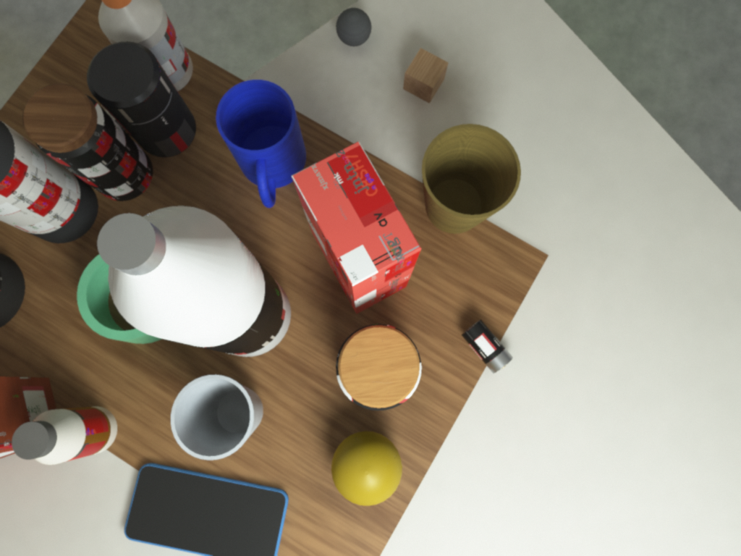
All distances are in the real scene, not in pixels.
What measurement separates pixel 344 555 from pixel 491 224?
368 mm

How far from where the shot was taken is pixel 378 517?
0.567 metres

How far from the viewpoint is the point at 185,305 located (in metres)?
0.345

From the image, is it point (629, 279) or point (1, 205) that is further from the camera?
point (629, 279)

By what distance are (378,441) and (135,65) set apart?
40.6 centimetres

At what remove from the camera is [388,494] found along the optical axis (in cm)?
52.4

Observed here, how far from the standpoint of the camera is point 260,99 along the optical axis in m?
0.578

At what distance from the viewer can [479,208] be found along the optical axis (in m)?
0.621

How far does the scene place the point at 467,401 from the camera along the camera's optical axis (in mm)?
589

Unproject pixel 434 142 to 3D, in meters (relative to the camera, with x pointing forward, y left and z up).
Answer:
(0.528, -0.059, 0.124)

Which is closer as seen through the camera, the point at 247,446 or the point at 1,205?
the point at 1,205

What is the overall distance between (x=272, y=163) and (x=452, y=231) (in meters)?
0.197

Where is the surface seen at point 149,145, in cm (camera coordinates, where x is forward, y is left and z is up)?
(60.0, 23.0, 13.8)

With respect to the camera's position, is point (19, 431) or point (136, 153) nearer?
point (19, 431)

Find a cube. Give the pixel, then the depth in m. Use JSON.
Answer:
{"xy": [425, 75], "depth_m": 0.618}

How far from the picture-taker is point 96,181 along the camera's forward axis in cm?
55.9

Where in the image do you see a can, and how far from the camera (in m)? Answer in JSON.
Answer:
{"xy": [141, 98], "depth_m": 0.517}

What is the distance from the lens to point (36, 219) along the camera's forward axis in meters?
0.542

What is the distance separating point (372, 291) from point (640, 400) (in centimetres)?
30.8
